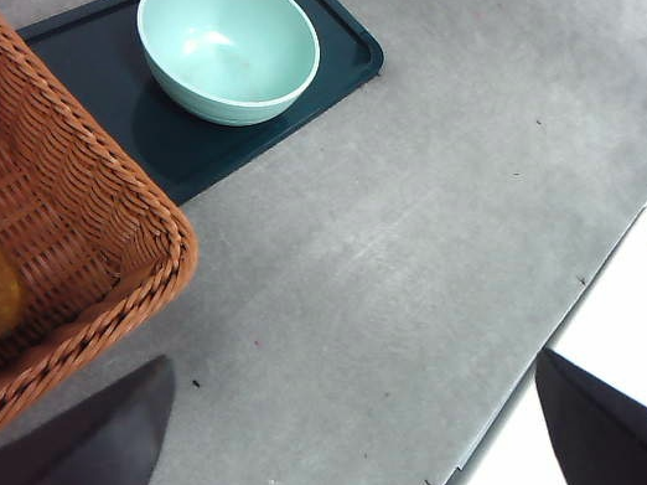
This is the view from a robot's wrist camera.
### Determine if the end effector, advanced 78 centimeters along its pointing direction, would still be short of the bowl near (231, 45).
No.

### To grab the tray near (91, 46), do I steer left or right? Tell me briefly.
Compared with the jaws, the tray near (91, 46) is off to the left.

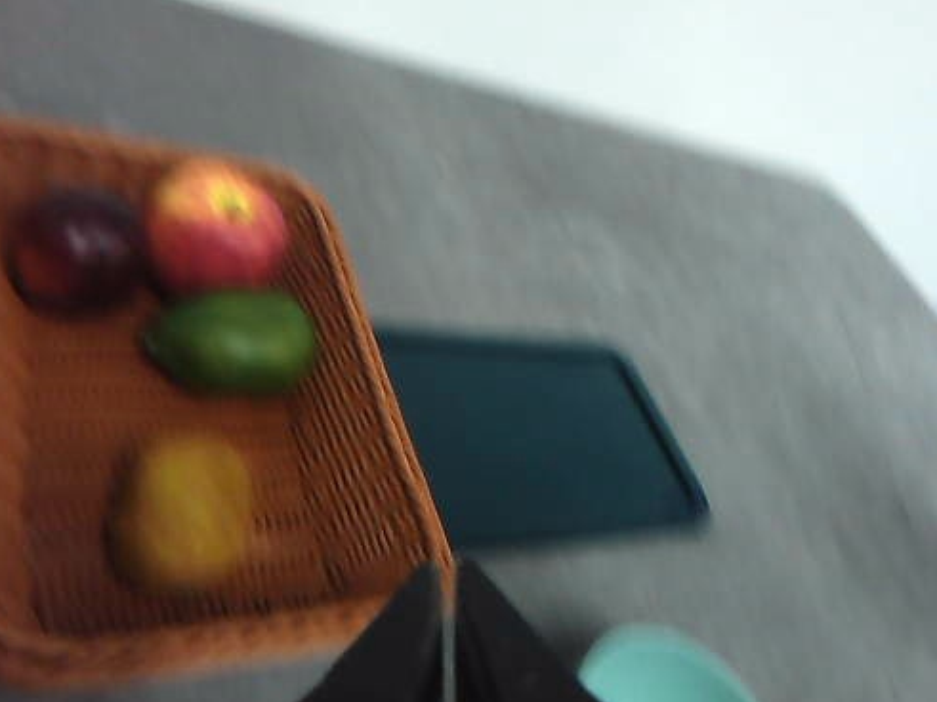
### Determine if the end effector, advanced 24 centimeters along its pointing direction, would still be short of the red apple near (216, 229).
Yes.

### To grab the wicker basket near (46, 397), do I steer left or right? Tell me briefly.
Compared with the jaws, the wicker basket near (46, 397) is off to the left.

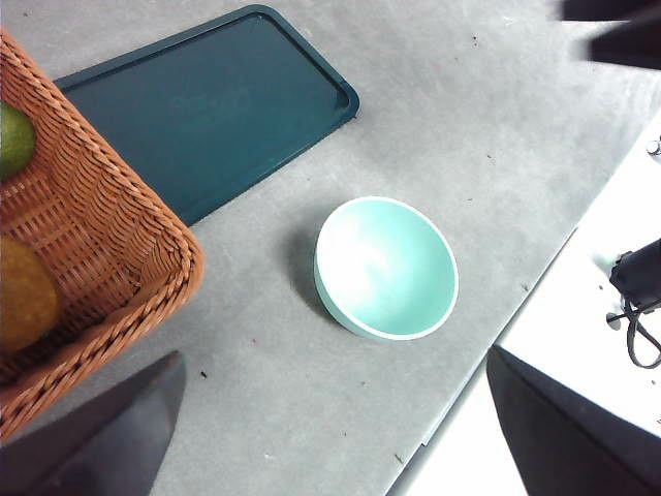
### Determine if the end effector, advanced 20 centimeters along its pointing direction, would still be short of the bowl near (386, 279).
Yes.

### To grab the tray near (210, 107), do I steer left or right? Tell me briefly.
Compared with the jaws, the tray near (210, 107) is off to the left.

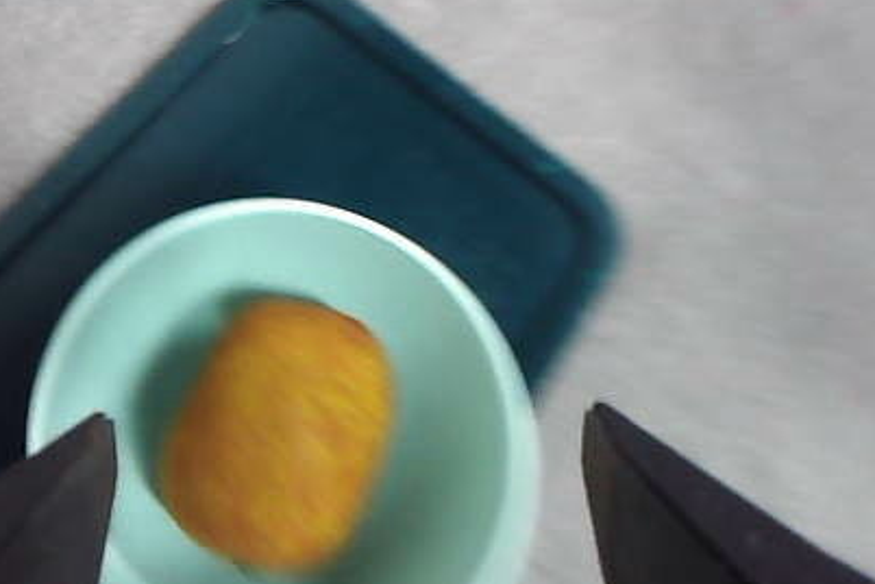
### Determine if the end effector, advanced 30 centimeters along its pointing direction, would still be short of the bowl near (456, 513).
No.

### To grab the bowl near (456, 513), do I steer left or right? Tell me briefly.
Compared with the jaws, the bowl near (456, 513) is off to the right.

